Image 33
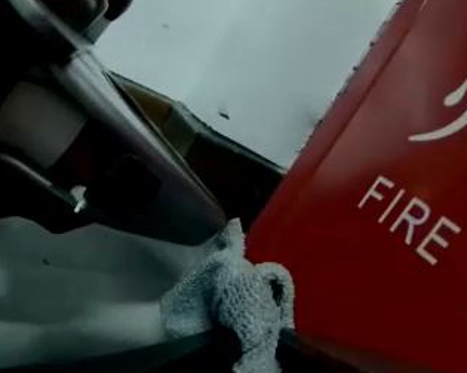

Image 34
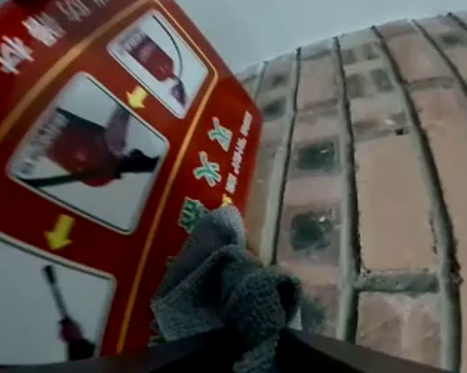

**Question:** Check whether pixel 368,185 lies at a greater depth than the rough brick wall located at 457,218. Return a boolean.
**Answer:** true

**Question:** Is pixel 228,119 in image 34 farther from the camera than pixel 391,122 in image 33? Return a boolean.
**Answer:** true

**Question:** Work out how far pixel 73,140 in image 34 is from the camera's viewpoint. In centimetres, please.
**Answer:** 9.2

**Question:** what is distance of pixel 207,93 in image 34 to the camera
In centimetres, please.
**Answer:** 17.0

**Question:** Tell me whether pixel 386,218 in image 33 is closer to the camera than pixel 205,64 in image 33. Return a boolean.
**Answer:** true

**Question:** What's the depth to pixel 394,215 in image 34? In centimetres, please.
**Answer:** 12.3

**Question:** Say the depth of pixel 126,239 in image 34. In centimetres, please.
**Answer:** 10.2

